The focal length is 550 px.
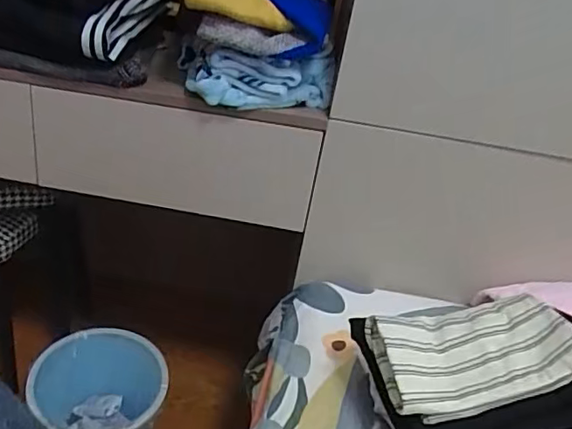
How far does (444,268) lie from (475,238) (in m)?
0.09

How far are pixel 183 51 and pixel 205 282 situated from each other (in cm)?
55.1

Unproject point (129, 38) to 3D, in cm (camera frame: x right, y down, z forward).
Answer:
(-24.2, -27.1, 81.3)

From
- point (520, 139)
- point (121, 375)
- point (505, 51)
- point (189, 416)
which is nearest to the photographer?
point (505, 51)

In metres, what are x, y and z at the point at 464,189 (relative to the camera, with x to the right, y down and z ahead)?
(0.279, -0.041, 0.888)

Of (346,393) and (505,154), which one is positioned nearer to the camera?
(346,393)

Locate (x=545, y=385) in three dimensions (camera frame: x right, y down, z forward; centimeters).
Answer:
(26.9, 17.8, 60.9)

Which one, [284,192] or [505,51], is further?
[284,192]

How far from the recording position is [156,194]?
869 mm

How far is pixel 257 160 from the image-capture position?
0.83m

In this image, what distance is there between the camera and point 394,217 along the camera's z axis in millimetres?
964

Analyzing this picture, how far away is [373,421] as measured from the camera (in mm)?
667

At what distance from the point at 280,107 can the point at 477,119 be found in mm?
267

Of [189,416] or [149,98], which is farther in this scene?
[189,416]

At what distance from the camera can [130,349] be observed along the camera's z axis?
1.05 meters

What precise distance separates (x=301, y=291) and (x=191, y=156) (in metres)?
0.28

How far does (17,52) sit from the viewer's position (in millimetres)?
776

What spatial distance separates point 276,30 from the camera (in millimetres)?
732

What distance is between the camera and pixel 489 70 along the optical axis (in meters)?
0.68

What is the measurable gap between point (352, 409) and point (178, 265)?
0.63 m

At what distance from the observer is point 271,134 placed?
804 mm

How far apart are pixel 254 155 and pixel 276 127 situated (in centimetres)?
5.9

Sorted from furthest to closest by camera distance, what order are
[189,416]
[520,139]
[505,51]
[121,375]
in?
1. [189,416]
2. [121,375]
3. [520,139]
4. [505,51]
